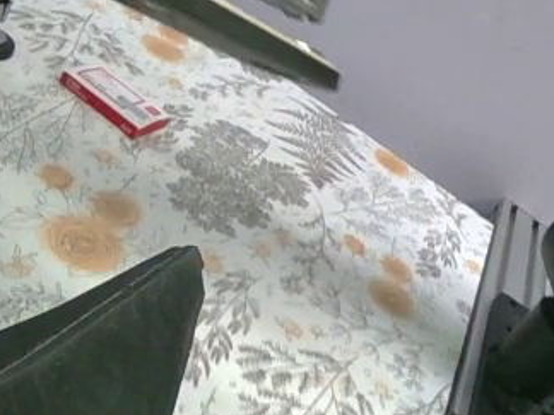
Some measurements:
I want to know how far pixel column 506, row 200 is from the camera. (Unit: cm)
80.4 cm.
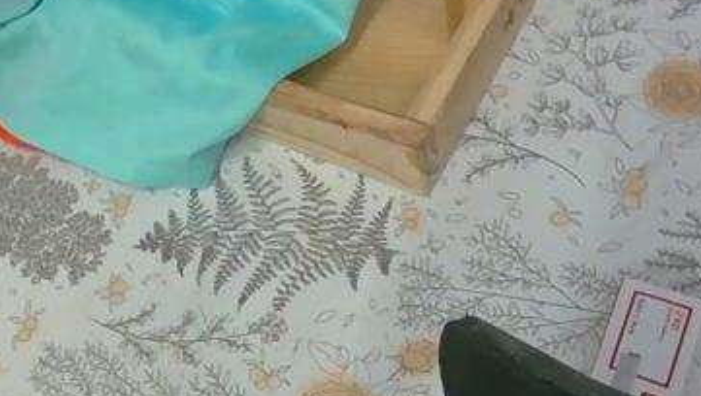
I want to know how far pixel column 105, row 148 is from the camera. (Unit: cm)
51.7 cm.
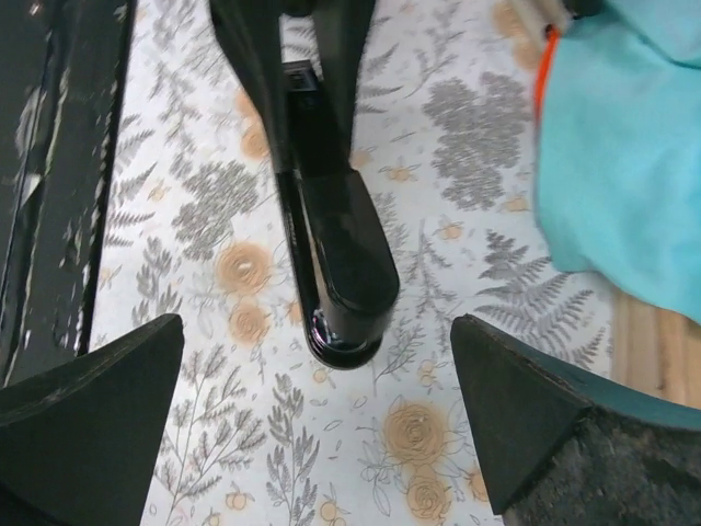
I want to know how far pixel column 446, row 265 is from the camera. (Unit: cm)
36.6 cm.
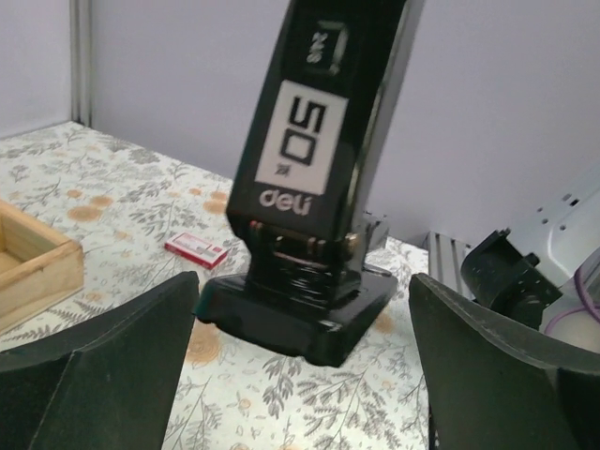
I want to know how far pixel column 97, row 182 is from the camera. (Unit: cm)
60.6 cm.
